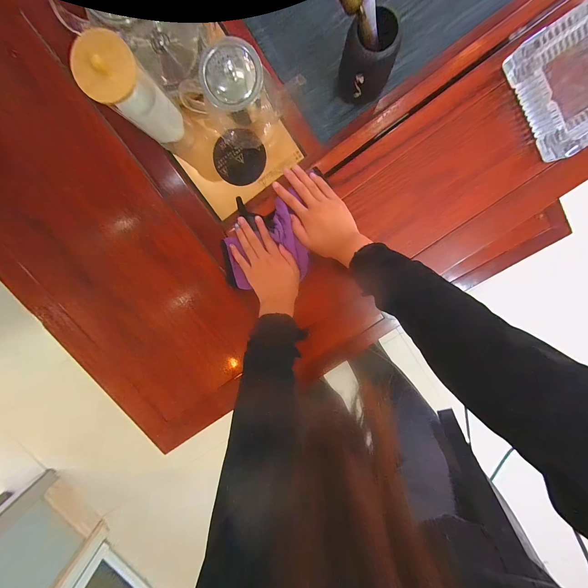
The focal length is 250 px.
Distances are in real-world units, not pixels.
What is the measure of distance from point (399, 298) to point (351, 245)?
0.126 metres

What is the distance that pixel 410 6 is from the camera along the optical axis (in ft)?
1.379

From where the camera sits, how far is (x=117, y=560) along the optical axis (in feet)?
4.409

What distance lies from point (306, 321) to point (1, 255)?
0.545m

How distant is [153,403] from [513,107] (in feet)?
2.716

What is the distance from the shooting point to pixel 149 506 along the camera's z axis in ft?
4.967

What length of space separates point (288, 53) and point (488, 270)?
0.798 m

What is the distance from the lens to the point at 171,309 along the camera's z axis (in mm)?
480

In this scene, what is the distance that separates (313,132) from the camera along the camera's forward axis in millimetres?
443

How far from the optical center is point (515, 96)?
15.89 inches

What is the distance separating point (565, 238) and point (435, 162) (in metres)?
0.607

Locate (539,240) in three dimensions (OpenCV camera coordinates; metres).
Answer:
(0.722, -0.159, 0.749)

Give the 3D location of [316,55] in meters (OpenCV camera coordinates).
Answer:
(0.038, -0.400, 0.426)

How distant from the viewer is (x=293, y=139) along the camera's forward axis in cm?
44.2

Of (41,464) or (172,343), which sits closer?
(172,343)

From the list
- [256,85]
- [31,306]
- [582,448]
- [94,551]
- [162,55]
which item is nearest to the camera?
[582,448]

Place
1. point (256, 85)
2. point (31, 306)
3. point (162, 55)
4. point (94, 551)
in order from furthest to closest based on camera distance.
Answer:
point (94, 551) > point (31, 306) > point (162, 55) > point (256, 85)

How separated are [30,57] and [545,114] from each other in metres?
0.827

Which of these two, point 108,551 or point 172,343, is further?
point 108,551

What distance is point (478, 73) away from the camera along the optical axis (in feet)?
1.332

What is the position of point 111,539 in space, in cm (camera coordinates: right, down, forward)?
(-96.1, 129.4, 134.0)

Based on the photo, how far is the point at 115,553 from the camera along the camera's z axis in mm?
1340

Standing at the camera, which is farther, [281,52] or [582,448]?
[281,52]
